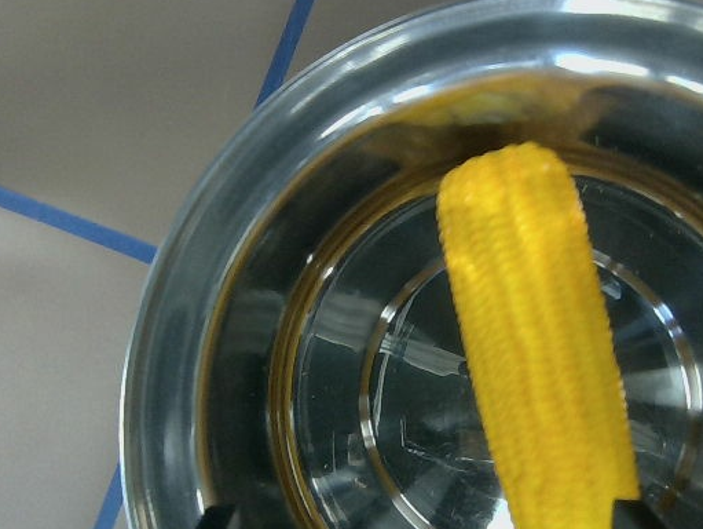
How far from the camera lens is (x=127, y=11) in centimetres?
36.2

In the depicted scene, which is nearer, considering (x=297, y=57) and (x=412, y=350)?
(x=412, y=350)

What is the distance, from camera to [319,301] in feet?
0.843

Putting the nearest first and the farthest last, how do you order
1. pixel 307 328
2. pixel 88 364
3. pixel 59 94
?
1. pixel 307 328
2. pixel 88 364
3. pixel 59 94

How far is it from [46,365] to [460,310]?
0.764 ft

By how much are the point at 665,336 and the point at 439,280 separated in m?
0.092

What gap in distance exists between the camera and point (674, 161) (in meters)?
0.205

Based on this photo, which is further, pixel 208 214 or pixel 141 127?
pixel 141 127

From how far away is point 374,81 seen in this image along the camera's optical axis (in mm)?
192

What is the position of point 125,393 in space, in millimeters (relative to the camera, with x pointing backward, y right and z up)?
(-189, -67, -38)

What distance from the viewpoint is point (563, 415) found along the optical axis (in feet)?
0.651

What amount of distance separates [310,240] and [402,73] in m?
0.070

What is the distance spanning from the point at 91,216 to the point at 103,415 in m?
0.105

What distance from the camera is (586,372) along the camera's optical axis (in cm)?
19.9

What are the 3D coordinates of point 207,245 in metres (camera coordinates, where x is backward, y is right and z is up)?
(-0.197, -0.044, 0.006)

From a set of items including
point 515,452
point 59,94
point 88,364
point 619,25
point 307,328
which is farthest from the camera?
point 59,94

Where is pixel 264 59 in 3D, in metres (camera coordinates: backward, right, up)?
(-0.341, -0.046, 0.108)

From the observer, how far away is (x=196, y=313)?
0.198 m

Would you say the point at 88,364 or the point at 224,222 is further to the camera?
the point at 88,364

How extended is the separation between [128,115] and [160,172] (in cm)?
3.9

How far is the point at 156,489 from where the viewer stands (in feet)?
0.620

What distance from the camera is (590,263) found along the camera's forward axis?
0.208 meters

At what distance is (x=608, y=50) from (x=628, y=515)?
125mm
